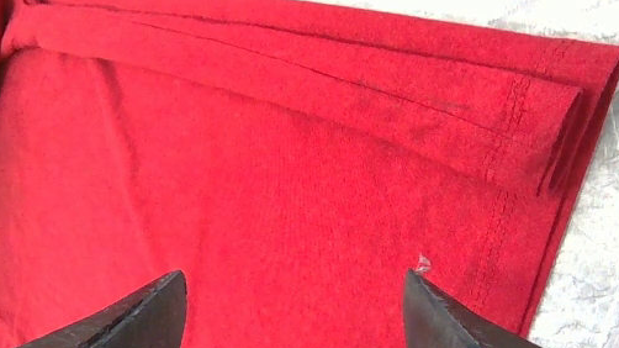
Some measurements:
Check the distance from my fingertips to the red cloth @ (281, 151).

138 mm

